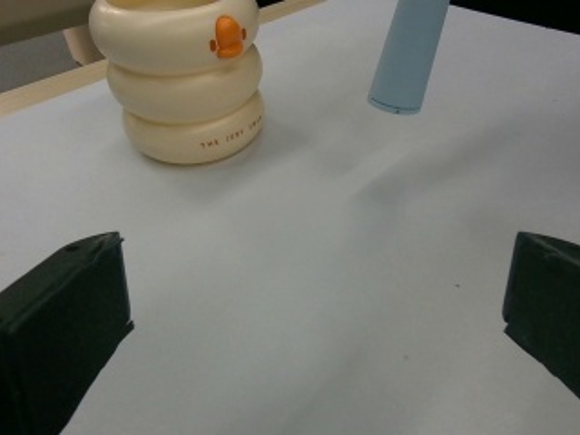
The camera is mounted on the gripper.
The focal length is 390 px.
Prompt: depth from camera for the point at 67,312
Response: 6.7 cm

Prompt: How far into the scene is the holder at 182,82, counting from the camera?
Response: 23.1 cm

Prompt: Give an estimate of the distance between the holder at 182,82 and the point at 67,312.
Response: 19.2 cm

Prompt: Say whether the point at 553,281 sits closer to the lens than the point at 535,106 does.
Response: Yes

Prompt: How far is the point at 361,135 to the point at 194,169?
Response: 12.9 cm

